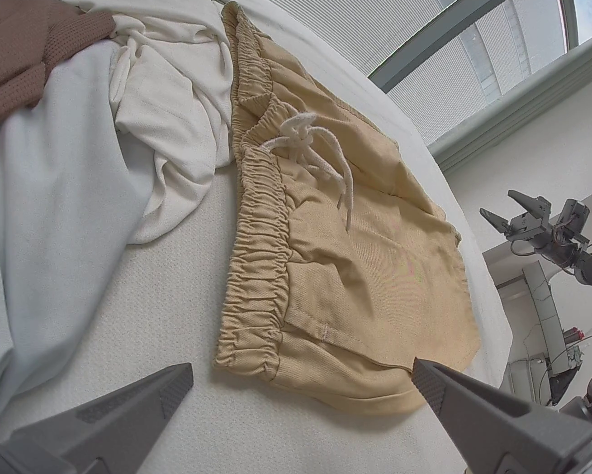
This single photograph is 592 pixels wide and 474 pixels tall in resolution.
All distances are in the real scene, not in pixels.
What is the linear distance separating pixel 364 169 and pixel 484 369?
45.3 centimetres

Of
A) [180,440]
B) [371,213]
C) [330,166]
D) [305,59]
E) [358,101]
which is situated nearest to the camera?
[180,440]

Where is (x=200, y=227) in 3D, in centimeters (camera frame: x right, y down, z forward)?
(-5.4, -0.6, 12.7)

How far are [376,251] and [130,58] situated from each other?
25.7cm

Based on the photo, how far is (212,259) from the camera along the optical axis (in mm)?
123

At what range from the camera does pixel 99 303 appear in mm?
78

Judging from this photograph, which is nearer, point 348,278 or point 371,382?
point 371,382

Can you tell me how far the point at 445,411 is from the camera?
0.059 m

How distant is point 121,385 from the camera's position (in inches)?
2.66

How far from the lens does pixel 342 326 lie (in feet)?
0.402

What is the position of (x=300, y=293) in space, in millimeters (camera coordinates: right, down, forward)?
(2, 29, 116)

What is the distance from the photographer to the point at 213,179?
0.481 ft

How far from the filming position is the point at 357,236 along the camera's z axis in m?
0.223

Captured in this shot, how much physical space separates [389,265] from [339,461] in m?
0.190

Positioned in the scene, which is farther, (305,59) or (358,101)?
(358,101)

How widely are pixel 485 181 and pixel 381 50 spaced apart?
1.315 metres

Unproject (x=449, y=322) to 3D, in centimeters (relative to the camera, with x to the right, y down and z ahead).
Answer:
(22.7, 12.4, 29.3)

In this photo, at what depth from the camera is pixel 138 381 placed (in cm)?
6.1

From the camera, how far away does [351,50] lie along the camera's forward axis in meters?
1.073

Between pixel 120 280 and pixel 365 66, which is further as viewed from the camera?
pixel 365 66

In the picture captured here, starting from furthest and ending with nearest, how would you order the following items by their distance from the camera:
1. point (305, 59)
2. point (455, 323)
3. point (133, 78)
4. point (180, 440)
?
1. point (305, 59)
2. point (455, 323)
3. point (133, 78)
4. point (180, 440)

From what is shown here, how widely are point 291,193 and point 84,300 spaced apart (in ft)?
0.410

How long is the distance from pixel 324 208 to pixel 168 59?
149 millimetres
